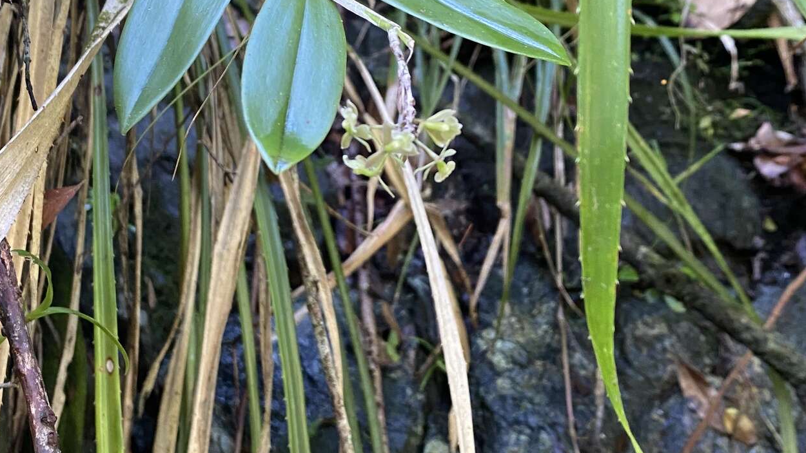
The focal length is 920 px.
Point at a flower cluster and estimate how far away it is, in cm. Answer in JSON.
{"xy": [400, 143], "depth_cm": 27.3}
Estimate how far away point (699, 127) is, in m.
0.79
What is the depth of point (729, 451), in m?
0.63
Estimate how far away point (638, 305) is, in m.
0.68
